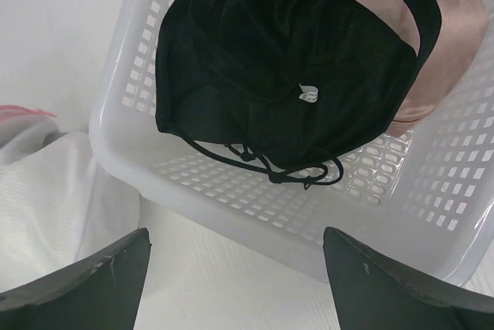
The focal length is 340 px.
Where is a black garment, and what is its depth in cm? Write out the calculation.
Position in the image: (240, 47)
Edges: (157, 80), (414, 80)
Size in pixels = 414 - 157 = 257 px
Real size ≈ 18.1 cm
Distance = focal length · real size / size in pixels = 340 · 18.1 / 257 = 23.9 cm
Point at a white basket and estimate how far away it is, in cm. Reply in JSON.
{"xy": [423, 196], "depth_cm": 23.3}
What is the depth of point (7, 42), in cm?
42.0
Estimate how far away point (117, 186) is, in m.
0.26
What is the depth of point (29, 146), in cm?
25.2
